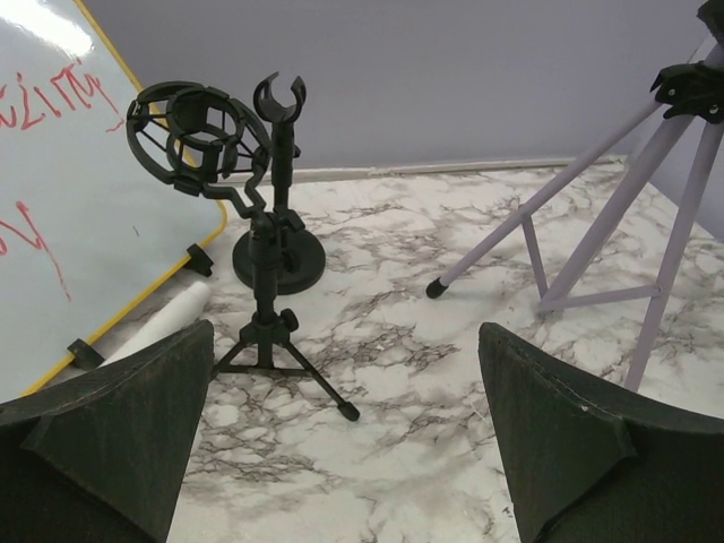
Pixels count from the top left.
<question>How far into the scene is the spot at pixel column 674, row 434, counting from the camera? Round it. Tell me briefly.</question>
<answer>Roughly 2 in from the viewpoint.</answer>
<question>Ranking the spot at pixel column 687, row 85 and the spot at pixel column 117, row 448 by distance from the camera, which comes out farther? Answer in a sentence.</question>
<answer>The spot at pixel column 687, row 85 lies farther out.</answer>
<question>What's the spatial distance between the spot at pixel column 376, row 32 and the spot at pixel column 365, row 462? Round it. Tell me briefly.</question>
<answer>20 in</answer>
<question>Tell me how far it is between the spot at pixel column 674, row 434 and the spot at pixel column 532, row 441. Round it. Tell me briefly.</question>
<answer>About 2 in, straight-line.</answer>
<question>Please tell me the depth of the spot at pixel column 557, row 334 as seen from the camera. Round it. Answer in a sentence.</question>
<answer>The camera is 21 in from the spot at pixel column 557, row 334.</answer>
